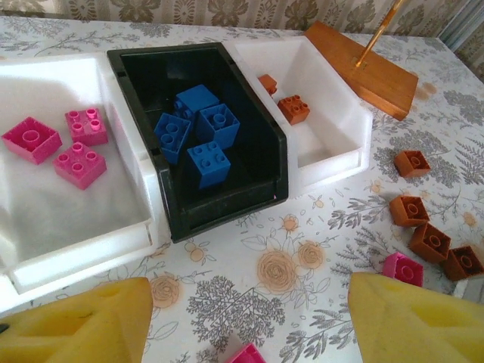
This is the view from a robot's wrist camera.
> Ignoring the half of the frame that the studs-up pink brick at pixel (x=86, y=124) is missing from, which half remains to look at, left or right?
left
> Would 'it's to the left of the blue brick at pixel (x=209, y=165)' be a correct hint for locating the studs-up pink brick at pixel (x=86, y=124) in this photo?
yes
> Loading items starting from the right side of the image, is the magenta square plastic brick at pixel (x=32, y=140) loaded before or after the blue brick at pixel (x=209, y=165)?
after
